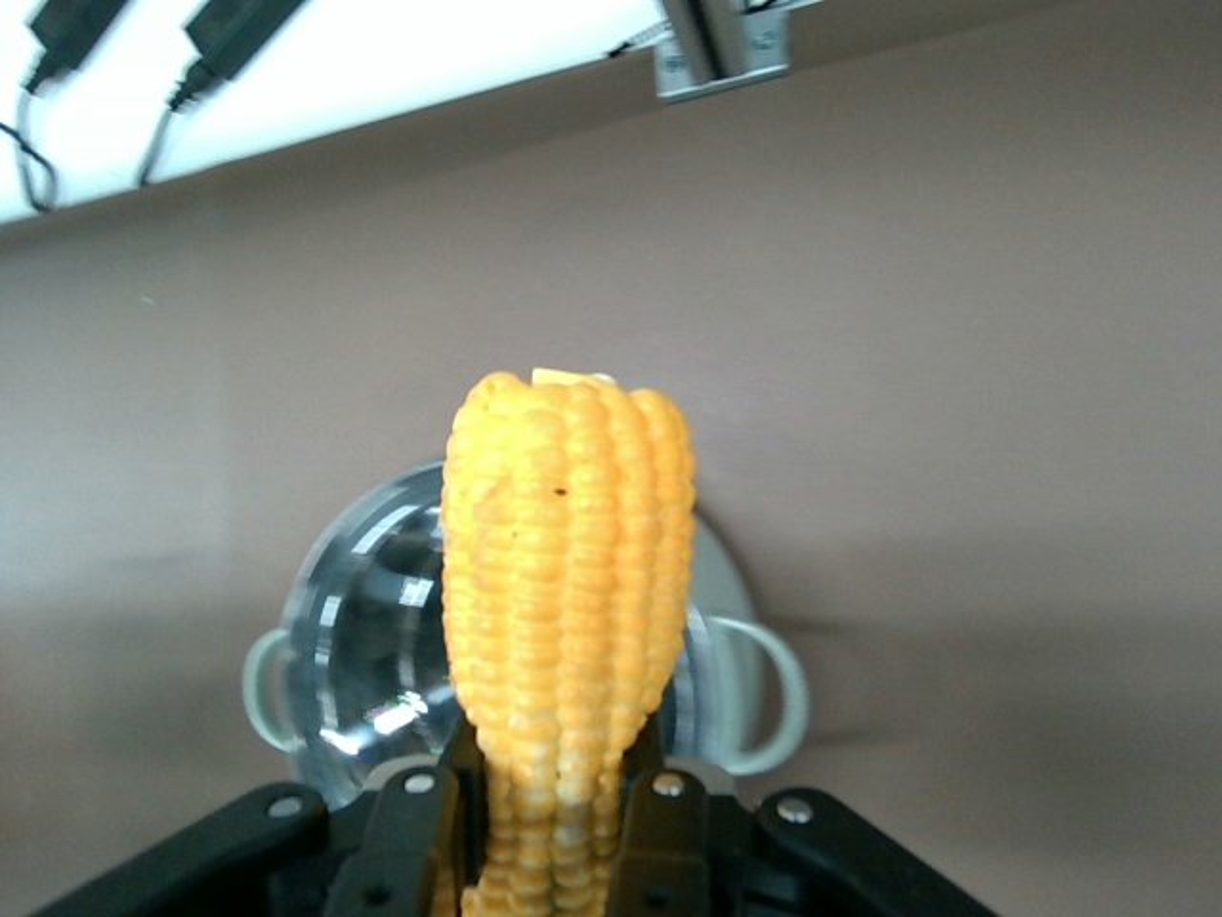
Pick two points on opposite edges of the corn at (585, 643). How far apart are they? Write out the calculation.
Actual span ≈ 4.1 cm
Endpoints: (447, 643), (680, 643)
Apparent span = 680 - 447 = 233 px
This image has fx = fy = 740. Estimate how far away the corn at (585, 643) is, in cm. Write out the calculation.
Depth = focal length × actual span / apparent span = 740 × 4.1 / 233 = 13.0 cm
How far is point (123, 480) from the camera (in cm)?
63.2
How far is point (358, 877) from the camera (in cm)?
9.0
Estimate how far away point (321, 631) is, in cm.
40.5
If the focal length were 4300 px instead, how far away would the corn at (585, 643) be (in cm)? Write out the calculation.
Depth = focal length × actual span / apparent span = 4300 × 4.1 / 233 = 75.7 cm
